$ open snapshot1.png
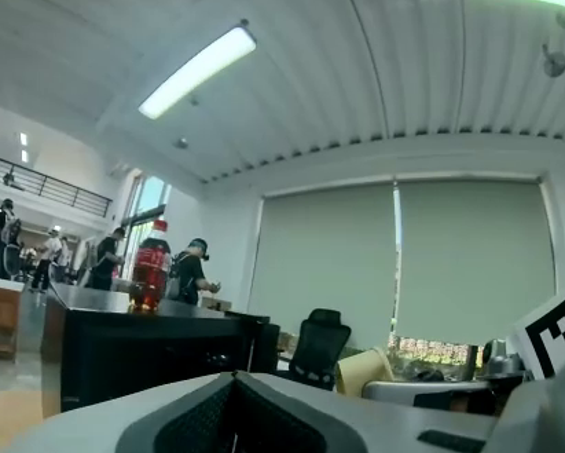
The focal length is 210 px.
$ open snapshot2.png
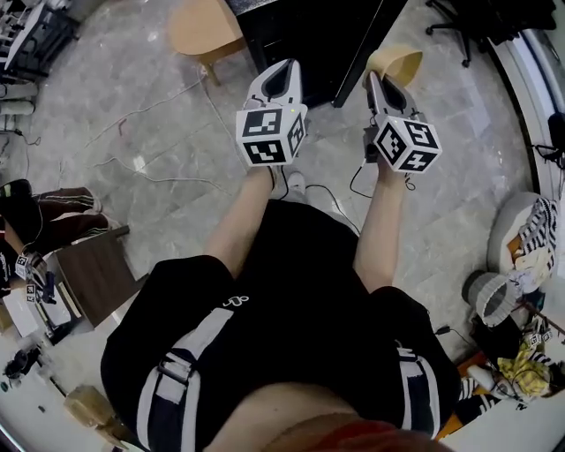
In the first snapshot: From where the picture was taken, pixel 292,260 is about 8.6 feet away.
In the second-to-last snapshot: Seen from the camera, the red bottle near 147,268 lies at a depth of 0.9 feet.
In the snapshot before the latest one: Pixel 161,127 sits 7.3 feet from the camera.
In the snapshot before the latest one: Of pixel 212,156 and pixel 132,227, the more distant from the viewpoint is pixel 132,227.
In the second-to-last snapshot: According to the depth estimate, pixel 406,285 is 6.6 feet from the camera.
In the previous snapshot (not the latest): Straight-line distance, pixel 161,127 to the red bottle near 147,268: 8.6 feet.
